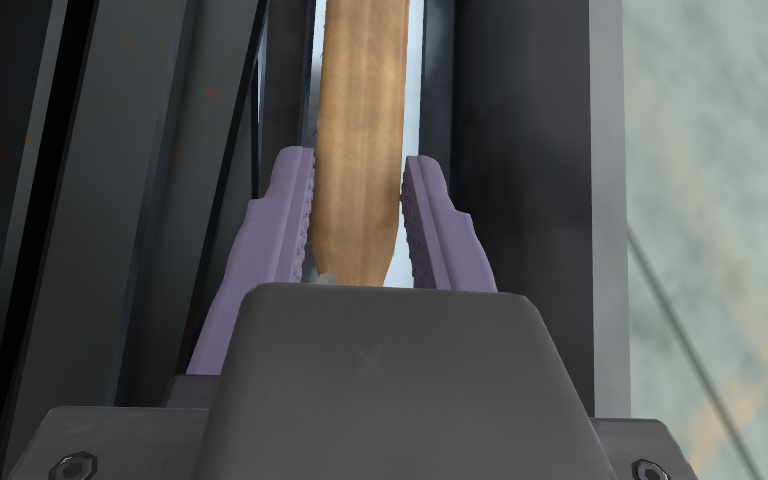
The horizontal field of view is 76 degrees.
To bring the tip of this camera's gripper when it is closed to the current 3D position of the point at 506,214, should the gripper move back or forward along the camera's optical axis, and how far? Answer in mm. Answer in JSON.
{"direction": "forward", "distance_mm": 44}

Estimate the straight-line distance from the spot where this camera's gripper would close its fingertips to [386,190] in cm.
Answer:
1.1

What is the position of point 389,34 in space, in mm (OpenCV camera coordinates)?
(2, -73, 175)

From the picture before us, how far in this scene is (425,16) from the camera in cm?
23.7

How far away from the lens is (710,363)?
1112 millimetres

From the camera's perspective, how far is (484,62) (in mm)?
240

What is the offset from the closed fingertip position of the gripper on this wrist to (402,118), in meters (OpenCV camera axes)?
(0.015, -0.021, 0.008)

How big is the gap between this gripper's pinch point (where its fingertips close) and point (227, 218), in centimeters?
6.5

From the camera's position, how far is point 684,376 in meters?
1.086

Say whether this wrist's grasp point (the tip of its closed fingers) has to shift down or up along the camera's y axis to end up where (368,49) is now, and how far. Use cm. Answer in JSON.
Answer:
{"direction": "up", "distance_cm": 4.4}

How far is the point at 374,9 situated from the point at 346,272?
0.308 ft

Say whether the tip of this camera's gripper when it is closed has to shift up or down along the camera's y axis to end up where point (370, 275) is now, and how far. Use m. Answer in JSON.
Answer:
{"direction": "down", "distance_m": 0.034}

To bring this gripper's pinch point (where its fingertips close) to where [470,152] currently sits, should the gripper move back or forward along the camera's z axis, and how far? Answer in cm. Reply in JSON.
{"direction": "forward", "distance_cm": 8.1}

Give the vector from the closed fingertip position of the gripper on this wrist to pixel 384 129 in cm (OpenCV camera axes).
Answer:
(0.9, -1.6, 0.4)

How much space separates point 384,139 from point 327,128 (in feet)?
0.066

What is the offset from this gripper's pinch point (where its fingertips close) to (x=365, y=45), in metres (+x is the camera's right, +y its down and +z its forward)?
(0.002, -0.046, 0.005)

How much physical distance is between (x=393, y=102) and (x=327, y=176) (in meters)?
0.036

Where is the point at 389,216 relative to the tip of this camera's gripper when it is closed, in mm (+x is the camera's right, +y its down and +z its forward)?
(11, 14, 1)

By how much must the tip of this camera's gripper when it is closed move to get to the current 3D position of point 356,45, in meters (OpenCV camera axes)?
(-0.001, -0.045, 0.004)

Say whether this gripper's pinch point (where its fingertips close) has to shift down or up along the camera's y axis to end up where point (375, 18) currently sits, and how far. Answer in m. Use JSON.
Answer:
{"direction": "up", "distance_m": 0.056}
